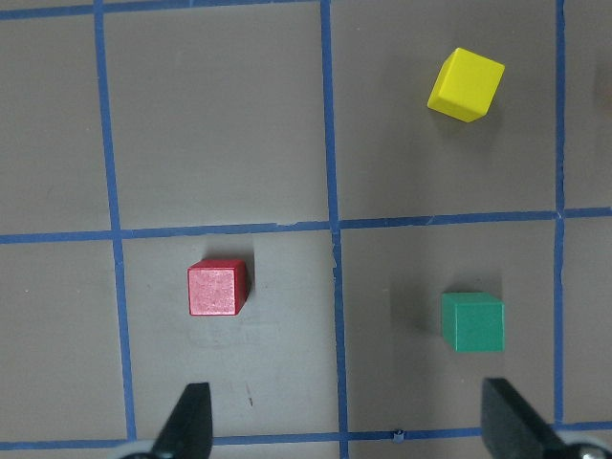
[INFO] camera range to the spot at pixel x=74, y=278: 0.486 metres
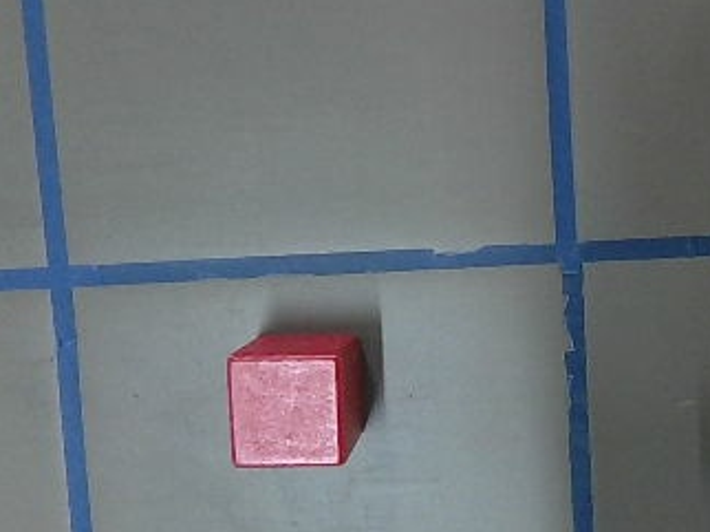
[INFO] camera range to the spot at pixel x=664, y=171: 0.451 metres
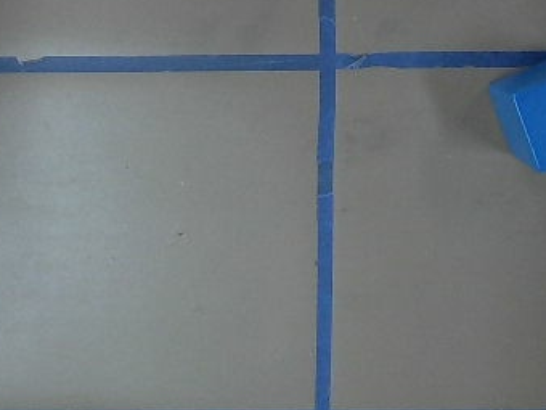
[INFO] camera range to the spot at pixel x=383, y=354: 0.497 metres
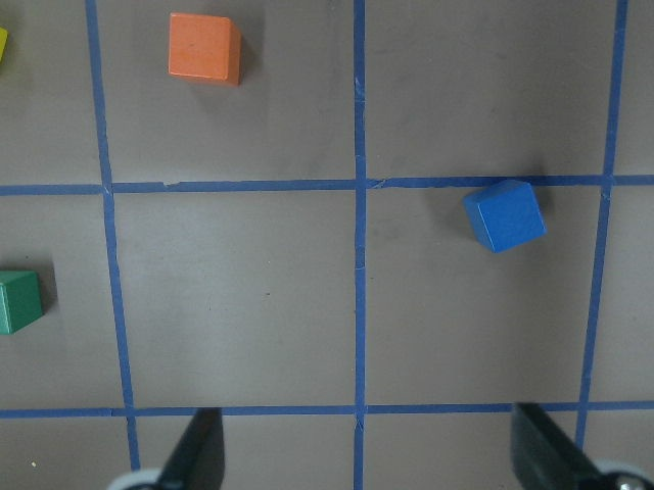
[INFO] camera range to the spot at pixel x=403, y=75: 0.433 metres
